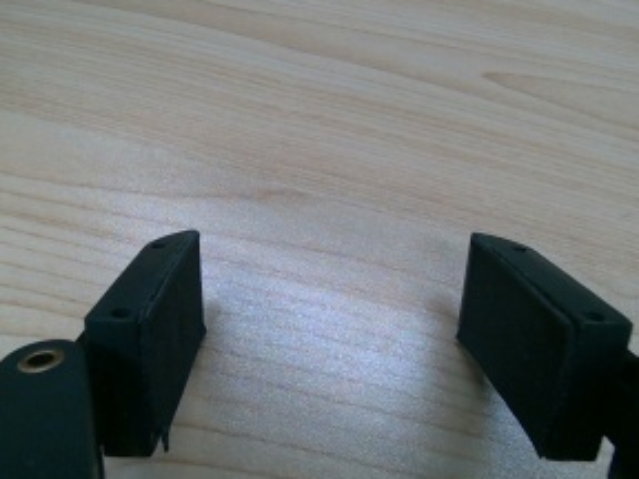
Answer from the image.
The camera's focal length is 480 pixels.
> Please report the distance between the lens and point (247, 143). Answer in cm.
approximately 13.4 cm
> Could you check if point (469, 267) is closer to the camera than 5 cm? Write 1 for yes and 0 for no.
0
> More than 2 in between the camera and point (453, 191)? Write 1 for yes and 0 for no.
1
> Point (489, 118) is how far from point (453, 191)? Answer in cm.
approximately 3.0 cm
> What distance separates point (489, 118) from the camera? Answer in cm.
approximately 14.3 cm
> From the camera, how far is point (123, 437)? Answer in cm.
approximately 6.5 cm
